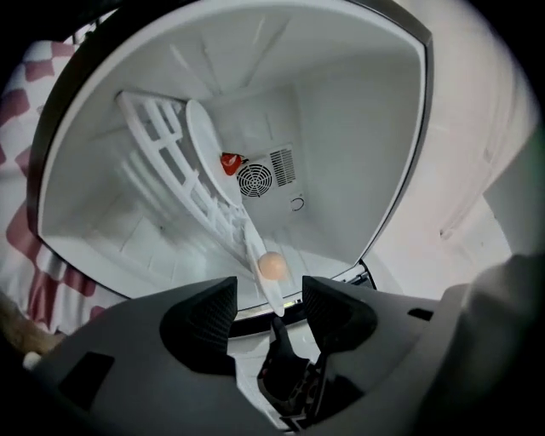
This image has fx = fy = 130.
Does the point at column 232, row 196 appear deeper in the image than the point at column 172, row 209? Answer: no
the depth at the point at column 239, row 109? Answer: It's about 7.2 in away.
What's the as-the-crow-flies distance from the round vent near column 255, row 180 to the point at column 172, row 209? Answer: It comes to 8.5 in.
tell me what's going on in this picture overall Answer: a wide-angle wrist view looks into an open white compartment with a vented panel at the back, possibly a fridge. there's a white slotted rack inside with a pale oval item by it and something small and red nearby. black gripper fingers are in front near a white piece with a rounded tan object on it, and a checked cloth shows off to the left.
Which is closer to the camera if you compare the point at column 178, row 110 and the round vent near column 255, row 180? Answer: The point at column 178, row 110 is in front.
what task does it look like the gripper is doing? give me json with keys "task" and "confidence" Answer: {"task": "moving a rounded tan object on a white utensil-like piece into or out of an open white compartment", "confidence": "low"}
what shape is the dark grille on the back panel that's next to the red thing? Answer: it's round, with a pattern of slots cut into it.
